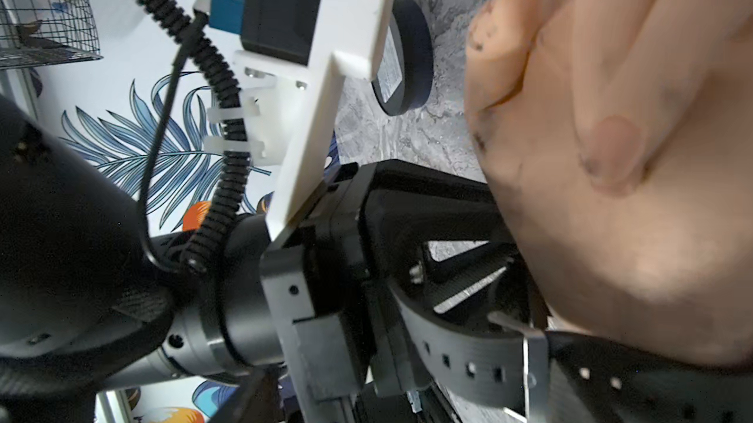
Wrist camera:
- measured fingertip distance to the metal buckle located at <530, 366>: 1 in
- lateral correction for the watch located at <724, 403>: right
